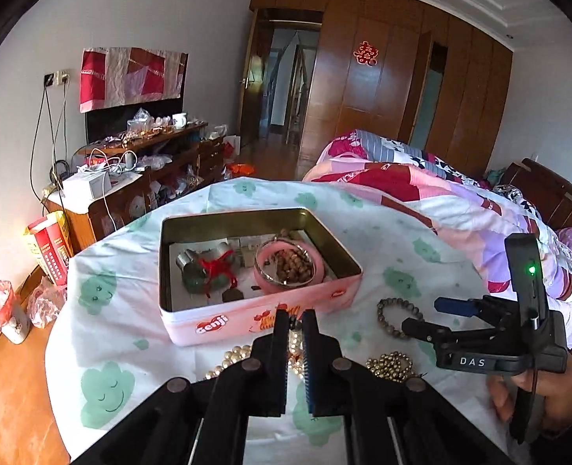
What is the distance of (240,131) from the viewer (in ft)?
9.86

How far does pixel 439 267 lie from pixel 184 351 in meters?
0.37

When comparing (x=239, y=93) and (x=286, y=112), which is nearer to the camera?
(x=239, y=93)

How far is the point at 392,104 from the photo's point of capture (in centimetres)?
244.5

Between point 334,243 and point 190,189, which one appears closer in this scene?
point 334,243

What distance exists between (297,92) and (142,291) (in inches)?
188.68

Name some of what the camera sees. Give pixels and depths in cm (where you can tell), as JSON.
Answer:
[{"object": "gold bead chain", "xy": [389, 367]}, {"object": "pearl necklace", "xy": [233, 355]}, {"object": "pink Genji tin", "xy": [259, 318], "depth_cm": 19.9}, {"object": "pink bangle", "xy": [288, 264]}]

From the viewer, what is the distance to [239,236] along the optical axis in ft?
1.08

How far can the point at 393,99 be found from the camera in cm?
240.2

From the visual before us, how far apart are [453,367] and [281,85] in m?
5.27

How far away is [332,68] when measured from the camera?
239.5cm

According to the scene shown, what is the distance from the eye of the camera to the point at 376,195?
61.6 centimetres

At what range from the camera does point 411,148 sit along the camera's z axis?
5.366 feet

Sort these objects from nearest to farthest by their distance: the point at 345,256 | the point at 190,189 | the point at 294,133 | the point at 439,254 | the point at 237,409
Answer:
the point at 237,409, the point at 345,256, the point at 439,254, the point at 190,189, the point at 294,133

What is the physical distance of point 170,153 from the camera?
1.44 meters

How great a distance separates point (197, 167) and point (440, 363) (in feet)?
5.83

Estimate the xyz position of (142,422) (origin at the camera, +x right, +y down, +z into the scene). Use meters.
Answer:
(-0.040, 0.050, 0.042)

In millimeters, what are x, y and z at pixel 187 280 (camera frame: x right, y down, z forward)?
(-101, 47, 231)
